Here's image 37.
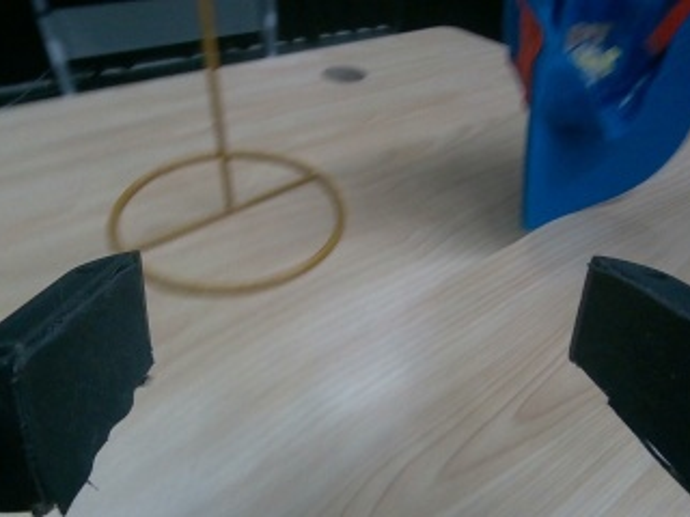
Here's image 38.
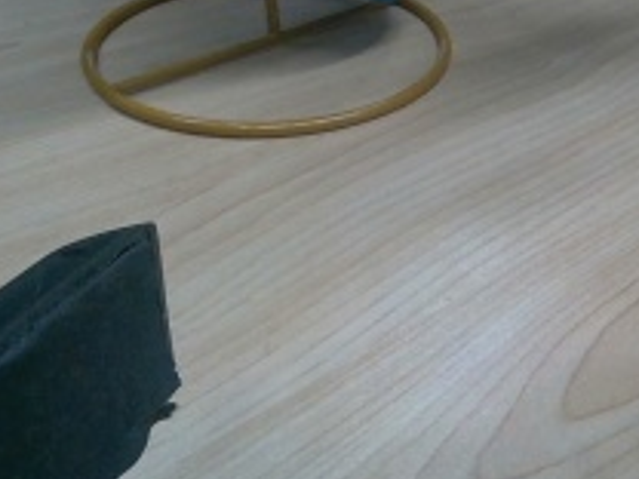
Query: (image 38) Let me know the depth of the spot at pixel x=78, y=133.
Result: 0.260 m.
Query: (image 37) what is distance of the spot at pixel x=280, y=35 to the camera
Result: 2.310 m.
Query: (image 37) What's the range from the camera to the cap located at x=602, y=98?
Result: 0.285 m.
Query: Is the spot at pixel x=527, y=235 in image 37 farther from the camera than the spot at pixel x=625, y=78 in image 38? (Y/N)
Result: Y.
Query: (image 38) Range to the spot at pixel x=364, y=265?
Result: 0.197 m.
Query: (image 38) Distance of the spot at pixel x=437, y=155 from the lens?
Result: 0.238 m.
